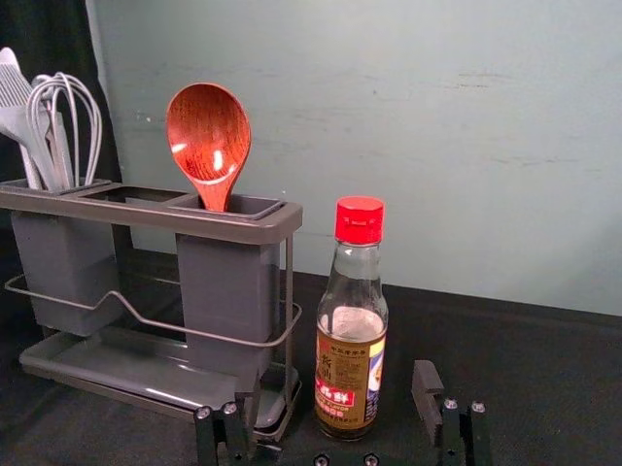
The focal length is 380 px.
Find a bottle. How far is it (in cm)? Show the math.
Location: (353, 313)
Edges: (317, 315), (387, 321)
Span in the image = √((387 - 317)² + (321 - 315)²) = 70 px
True span ≈ 4.5 cm
Distance = focal length · true span / span in the image = 380 · 4.5 / 70 = 24.4 cm
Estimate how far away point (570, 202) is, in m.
0.694
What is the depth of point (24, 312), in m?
0.415
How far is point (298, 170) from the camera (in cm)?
81.0
